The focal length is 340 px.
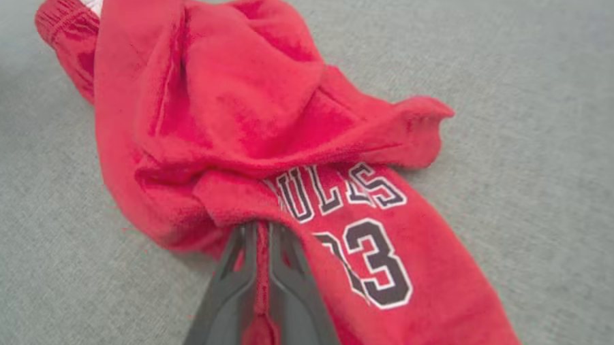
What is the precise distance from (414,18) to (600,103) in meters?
0.109

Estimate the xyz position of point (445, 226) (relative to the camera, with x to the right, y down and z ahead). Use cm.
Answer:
(4.7, 1.9, 12.3)

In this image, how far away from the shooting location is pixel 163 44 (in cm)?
13.5

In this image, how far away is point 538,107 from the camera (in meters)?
0.175

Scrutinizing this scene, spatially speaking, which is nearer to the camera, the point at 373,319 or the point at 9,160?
the point at 373,319

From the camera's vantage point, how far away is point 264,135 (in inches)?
4.94

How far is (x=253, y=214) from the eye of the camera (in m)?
0.101

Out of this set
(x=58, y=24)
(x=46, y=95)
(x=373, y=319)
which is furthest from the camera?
(x=46, y=95)

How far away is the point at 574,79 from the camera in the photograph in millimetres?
188

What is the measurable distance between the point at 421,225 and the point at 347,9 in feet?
0.572

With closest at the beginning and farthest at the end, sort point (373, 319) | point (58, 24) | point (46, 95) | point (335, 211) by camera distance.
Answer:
1. point (373, 319)
2. point (335, 211)
3. point (58, 24)
4. point (46, 95)

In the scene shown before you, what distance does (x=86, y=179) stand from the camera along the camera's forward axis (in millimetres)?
163

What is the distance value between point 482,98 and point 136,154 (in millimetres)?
163

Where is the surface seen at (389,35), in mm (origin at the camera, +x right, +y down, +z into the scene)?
(48, -83, 217)

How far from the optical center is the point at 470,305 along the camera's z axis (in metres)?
0.106

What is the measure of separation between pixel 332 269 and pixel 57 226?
0.139 meters

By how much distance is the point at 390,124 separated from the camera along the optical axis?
13.6cm

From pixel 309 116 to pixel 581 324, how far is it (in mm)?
117

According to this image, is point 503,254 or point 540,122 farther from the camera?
point 540,122

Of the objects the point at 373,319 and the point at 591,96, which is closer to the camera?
the point at 373,319

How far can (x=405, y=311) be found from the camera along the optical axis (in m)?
0.108

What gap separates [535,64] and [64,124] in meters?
0.269

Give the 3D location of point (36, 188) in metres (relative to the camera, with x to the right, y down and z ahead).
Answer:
(-0.148, 0.008, 0.163)
